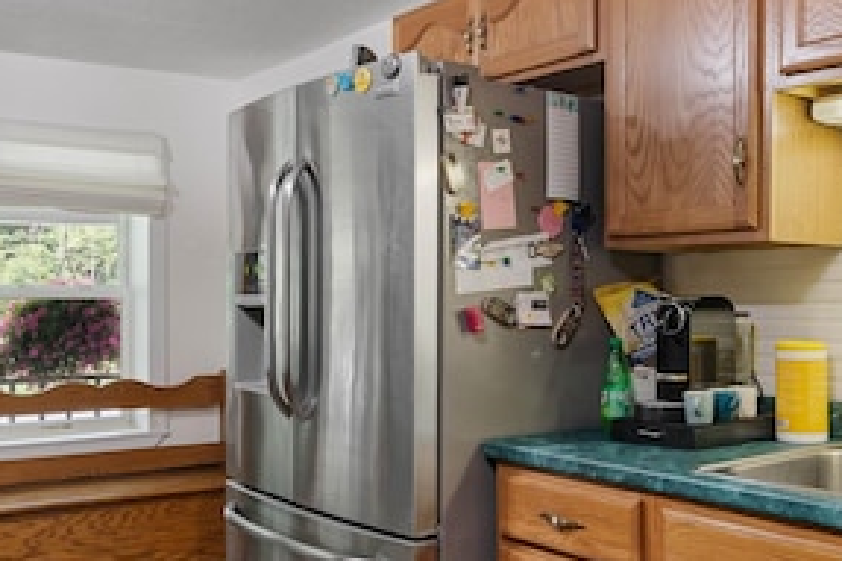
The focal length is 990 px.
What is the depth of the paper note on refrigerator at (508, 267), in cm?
228.5
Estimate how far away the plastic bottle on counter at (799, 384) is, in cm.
227.1
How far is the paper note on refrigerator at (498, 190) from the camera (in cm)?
227.0
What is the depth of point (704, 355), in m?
2.367
